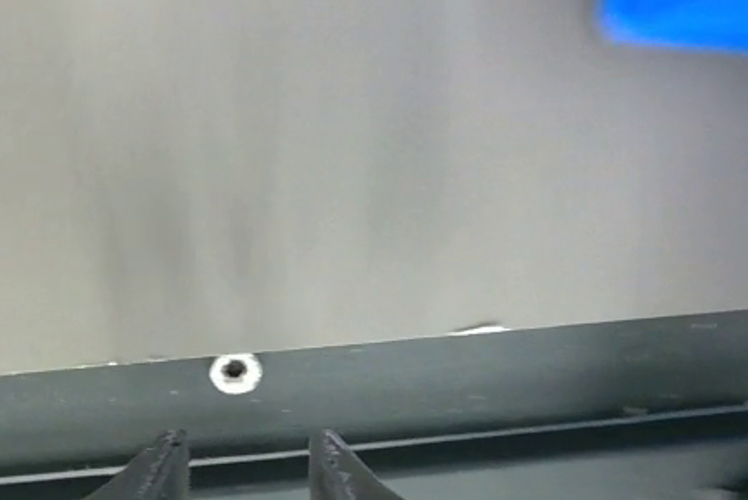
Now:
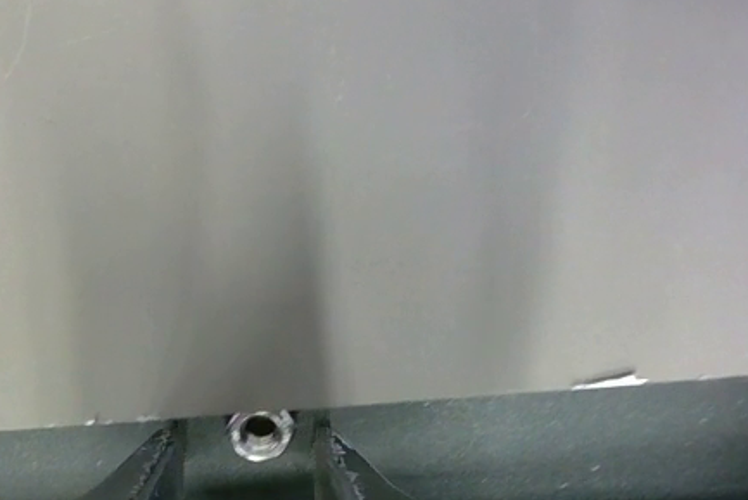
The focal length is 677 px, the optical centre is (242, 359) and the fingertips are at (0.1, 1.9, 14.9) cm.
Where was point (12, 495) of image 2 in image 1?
[44, 427]
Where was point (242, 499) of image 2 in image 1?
[222, 424]
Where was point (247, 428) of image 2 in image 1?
[226, 369]
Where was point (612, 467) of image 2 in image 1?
[489, 396]
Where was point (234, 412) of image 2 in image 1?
[216, 355]
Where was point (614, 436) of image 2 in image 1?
[488, 372]
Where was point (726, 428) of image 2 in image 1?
[567, 364]
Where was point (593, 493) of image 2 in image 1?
[476, 417]
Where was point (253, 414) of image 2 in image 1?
[230, 358]
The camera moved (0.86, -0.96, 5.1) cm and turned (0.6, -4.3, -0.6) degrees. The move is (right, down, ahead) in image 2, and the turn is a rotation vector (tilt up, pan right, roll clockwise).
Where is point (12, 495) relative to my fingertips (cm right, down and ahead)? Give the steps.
Match in image 1: (44, 427)
Lens distortion: small
With the camera's turn undone = (44, 427) rotated by (-0.6, 4.3, 0.6) degrees = (97, 431)
Disparity in x = 97 - 12 = 85 px
Pixels from centre = 97 - 242 = -145 px
Depth = (focal length * move right - pixels from centre * move ahead) / disparity = (677 * 0.86 - (-145) * 5.1) / 85 = (582.22 - (-739.5)) / 85 = 1321.72 / 85 = 15.5 cm
Right of the camera = (x - centre x) * depth / focal length = (12 - 242) * 15.5 / 677 = -5.3 cm
Down from the camera = (y - centre y) * depth / focal length = (495 - 359) * 15.5 / 677 = 3.1 cm
Offset = (right, down, depth) - fingertips = (-5.3, 3.1, 15.5) - (0.1, 1.9, 14.9) = (-5.4, 1.2, 0.6) cm
Would closing now pinch that exact spot? no
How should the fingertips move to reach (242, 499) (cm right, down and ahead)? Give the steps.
Match in image 1: (222, 424)
Lens distortion: small
With the camera's turn undone = (222, 424) rotated by (-0.6, 4.3, 0.6) degrees = (272, 431)
Disparity in y = 431 - 499 = -68 px
Pixels from centre = 431 - 359 = 72 px
Depth = (focal length * move down - pixels from centre * move ahead) / disparity = (677 * (-0.96) - 72 * 5.1) / (-68) = (-649.92 - 367.2) / (-68) = -1017.12 / (-68) = 15.0 cm
Right of the camera = (x - centre x) * depth / focal length = (242 - 242) * 15.0 / 677 = 0.0 cm
Down from the camera = (y - centre y) * depth / focal length = (499 - 359) * 15.0 / 677 = 3.1 cm
Offset = (right, down, depth) - fingertips = (0.0, 3.1, 15.0) - (0.1, 1.9, 14.9) = (-0.1, 1.2, 0.1) cm
Would closing now pinch that exact spot? yes
